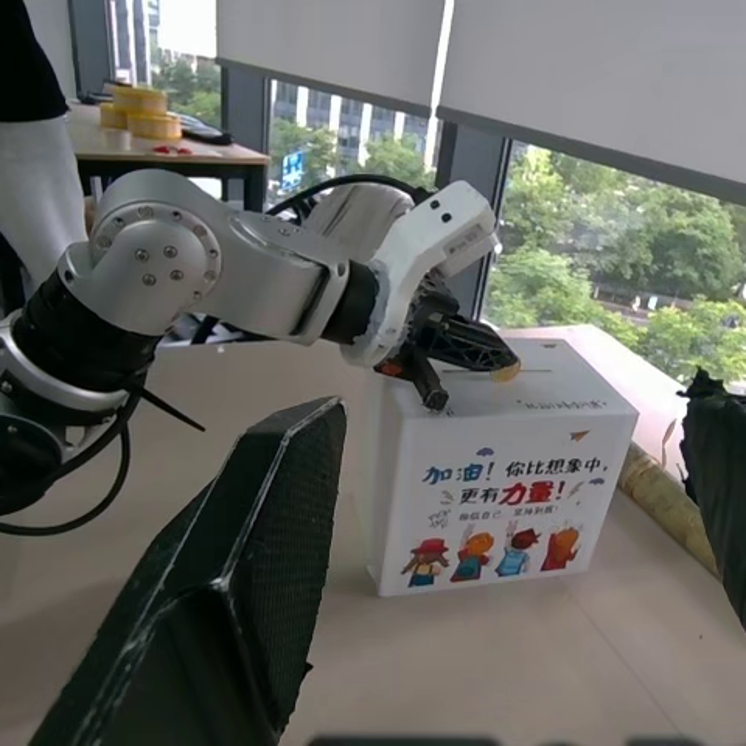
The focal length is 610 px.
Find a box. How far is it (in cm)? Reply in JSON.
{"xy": [502, 481], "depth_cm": 45.6}
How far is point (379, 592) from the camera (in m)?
0.445
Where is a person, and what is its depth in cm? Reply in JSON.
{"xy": [13, 140], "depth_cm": 91.8}
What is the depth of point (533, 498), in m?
0.470
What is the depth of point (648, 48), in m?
0.765
